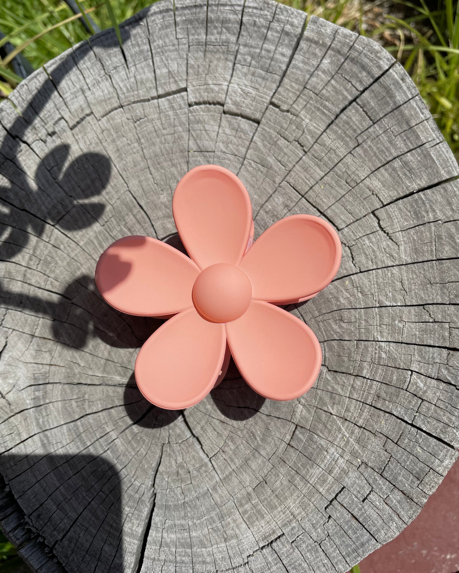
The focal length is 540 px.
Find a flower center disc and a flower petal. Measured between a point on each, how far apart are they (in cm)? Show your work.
Flower center disc: pixel (222, 293), depth: about 15.1 cm
Flower petal: pixel (212, 215), depth: about 16.1 cm
Gap in the image plane: about 2.3 cm
Depth gap = 16.1 - 15.1 = 1.0 cm
Total distance = sqrt(gap in the image plane^2 + depth gap^2) = sqrt(2.3^2 + 1.0^2) = 2.5 cm
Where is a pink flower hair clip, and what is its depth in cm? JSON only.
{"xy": [222, 294], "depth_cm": 15.1}
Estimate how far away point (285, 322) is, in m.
0.156
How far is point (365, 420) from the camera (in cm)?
16.3
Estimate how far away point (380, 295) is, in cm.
16.7
